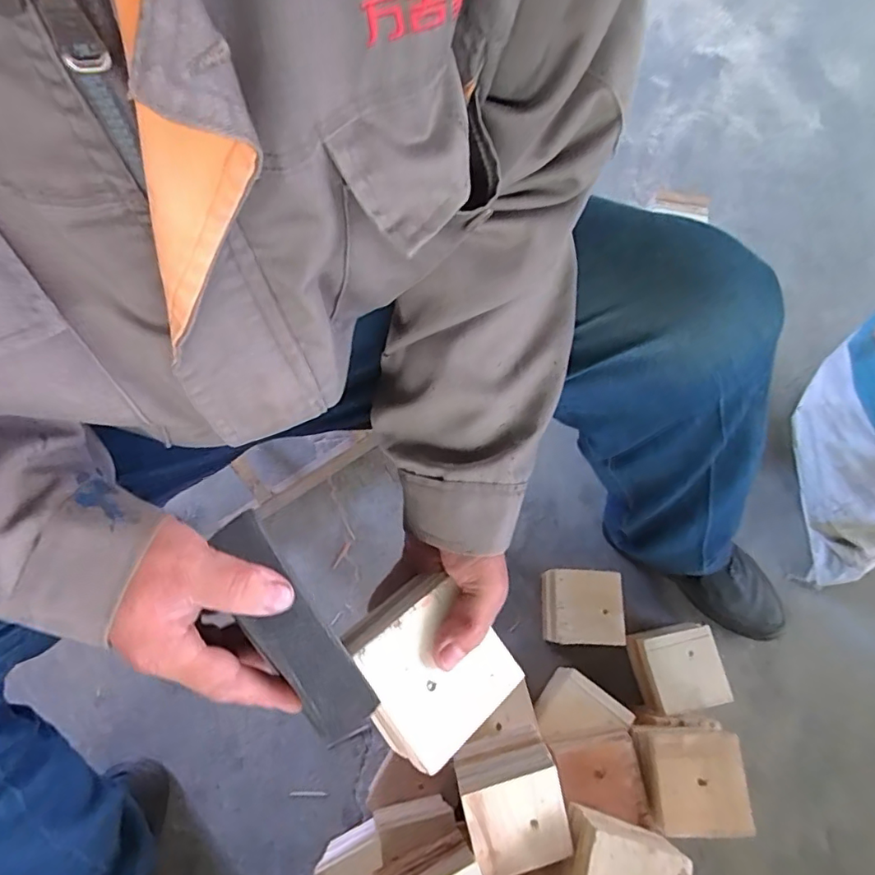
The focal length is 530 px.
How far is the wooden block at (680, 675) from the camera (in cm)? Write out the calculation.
Edge pixels: (665, 626), (691, 712)
True size ≈ 12.0 cm
Size in pixels = √((691 − 665)² + (712 − 626)²) = 90 px
Distance from the camera = focal length × true size / size in pixels = 530 × 12.0 / 90 = 70.7 cm
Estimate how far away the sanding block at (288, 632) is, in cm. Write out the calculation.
Edge pixels: (219, 530), (356, 734)
True size ≈ 14.6 cm
Size in pixels = √((356 − 219)² + (734 − 530)²) = 246 px
Distance from the camera = focal length × true size / size in pixels = 530 × 14.6 / 246 = 31.5 cm
